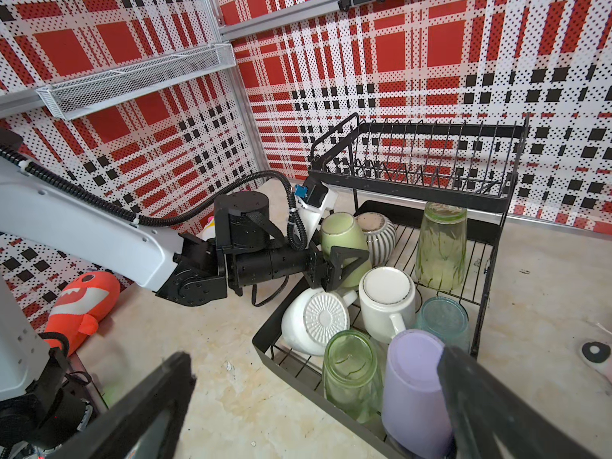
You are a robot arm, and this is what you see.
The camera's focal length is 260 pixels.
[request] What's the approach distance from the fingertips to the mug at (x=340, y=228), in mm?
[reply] About 298 millimetres.
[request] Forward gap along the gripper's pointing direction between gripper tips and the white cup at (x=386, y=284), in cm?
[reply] About 25.1 centimetres.
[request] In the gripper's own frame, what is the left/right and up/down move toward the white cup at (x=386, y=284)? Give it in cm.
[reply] Right by 10.8 centimetres, down by 16.0 centimetres.
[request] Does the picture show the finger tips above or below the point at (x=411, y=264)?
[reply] Below.
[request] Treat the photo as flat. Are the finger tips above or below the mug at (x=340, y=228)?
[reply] Below.
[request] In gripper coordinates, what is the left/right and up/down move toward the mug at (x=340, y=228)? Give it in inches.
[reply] Right by 1.5 inches, down by 3.8 inches.
